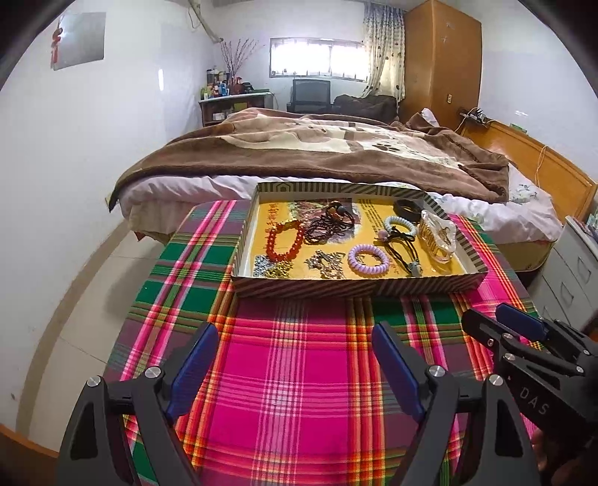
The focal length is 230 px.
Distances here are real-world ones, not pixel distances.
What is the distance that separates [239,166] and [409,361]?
647 millimetres

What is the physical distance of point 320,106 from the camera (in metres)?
2.13

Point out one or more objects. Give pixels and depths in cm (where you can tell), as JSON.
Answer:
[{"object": "shallow striped cardboard tray", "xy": [355, 288], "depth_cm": 22.9}, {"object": "purple coil hair tie", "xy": [368, 260]}, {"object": "plaid cloth", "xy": [299, 374], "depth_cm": 18.4}, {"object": "red bead bracelet", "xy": [286, 241]}, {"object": "brown blanket", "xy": [317, 145], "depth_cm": 84.6}, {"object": "dark bead strand", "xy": [325, 228]}]

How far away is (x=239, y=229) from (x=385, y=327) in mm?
282

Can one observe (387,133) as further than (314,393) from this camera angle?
Yes

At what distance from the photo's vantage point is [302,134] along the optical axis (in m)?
0.91

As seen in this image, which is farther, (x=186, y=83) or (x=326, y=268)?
(x=186, y=83)

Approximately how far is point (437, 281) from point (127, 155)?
170.3cm

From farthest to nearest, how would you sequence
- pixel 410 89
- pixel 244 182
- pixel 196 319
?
pixel 410 89
pixel 244 182
pixel 196 319

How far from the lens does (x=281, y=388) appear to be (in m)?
0.17

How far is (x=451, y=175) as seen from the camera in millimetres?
761

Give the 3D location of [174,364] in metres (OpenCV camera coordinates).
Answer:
(-0.048, 0.041, 0.075)

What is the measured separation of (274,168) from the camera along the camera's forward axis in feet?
2.00

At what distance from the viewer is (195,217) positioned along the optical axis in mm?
369

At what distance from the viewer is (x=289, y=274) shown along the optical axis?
26.6cm

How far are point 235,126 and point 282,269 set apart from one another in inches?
36.17

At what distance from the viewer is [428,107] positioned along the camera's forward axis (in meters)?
1.46

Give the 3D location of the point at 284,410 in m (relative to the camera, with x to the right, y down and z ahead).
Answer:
(-0.009, 0.121, 0.159)
